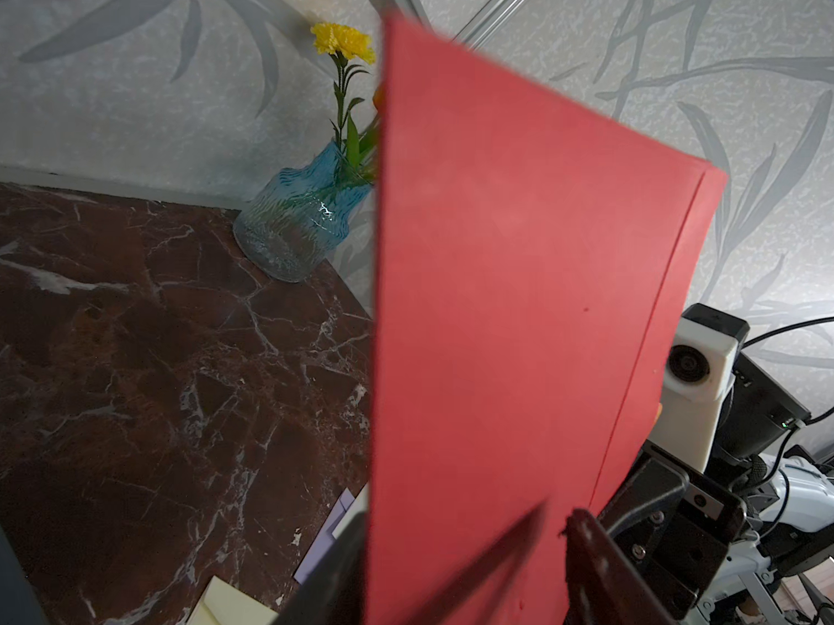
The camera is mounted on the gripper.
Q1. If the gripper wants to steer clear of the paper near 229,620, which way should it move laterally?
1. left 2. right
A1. 2

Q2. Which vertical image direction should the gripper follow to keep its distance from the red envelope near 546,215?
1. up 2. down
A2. 2

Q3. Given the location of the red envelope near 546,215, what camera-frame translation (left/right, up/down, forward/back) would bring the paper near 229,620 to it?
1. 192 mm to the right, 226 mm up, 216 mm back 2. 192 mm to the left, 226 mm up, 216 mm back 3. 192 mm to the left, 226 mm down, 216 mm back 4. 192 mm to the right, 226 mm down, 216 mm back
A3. 1

